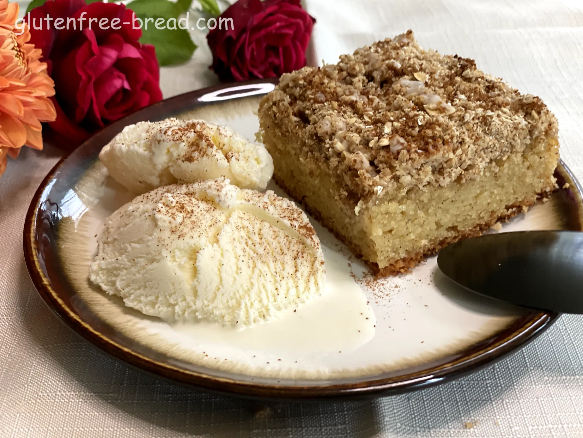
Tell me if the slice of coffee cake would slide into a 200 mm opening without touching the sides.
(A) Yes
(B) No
(A) Yes

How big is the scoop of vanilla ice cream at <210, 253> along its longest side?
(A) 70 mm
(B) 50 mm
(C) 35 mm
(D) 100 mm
(A) 70 mm

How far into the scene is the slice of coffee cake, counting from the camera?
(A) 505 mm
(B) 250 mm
(B) 250 mm

